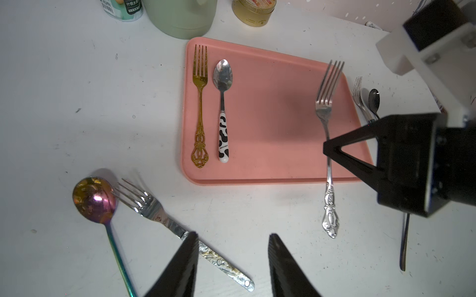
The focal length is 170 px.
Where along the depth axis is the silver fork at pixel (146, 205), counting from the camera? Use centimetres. 22.2cm
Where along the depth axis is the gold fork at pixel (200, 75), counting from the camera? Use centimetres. 30.6cm
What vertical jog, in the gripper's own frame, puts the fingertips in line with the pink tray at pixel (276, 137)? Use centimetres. 4.1cm down
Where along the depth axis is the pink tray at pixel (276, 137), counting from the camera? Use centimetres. 31.2cm
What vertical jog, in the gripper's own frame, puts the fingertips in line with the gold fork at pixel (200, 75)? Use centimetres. 5.6cm up
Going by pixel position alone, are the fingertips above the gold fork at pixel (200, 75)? no
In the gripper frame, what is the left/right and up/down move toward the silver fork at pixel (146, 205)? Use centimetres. 11.8cm to the left, 8.0cm down
